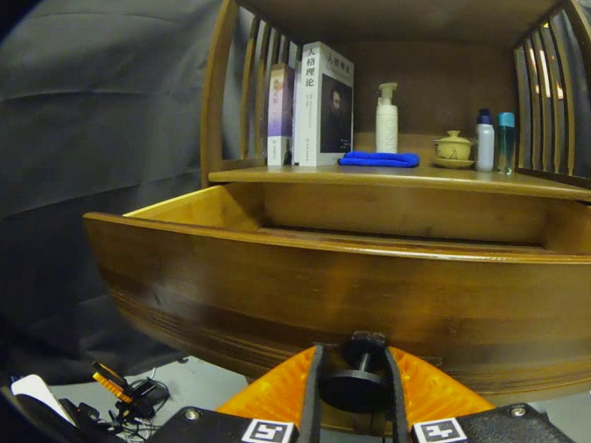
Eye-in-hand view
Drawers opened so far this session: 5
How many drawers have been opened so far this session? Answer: 5 drawers
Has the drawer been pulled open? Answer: Yes, the wooden drawer is standing open.
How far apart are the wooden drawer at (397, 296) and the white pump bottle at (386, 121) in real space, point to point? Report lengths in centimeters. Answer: approx 47.9 centimeters
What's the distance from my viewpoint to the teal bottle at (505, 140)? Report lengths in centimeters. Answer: It's about 42.4 centimeters away.
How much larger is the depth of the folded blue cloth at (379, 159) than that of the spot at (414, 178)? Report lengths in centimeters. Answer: Something like 19.2 centimeters.
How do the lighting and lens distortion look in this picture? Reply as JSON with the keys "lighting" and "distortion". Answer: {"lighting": "indoor, dimmer toward the edges", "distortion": "wide-angle, with straight edges bowed"}
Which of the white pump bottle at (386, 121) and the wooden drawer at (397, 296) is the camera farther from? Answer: The white pump bottle is further away.
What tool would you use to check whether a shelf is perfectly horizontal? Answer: A spirit level
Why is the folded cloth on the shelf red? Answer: It's actually blue.
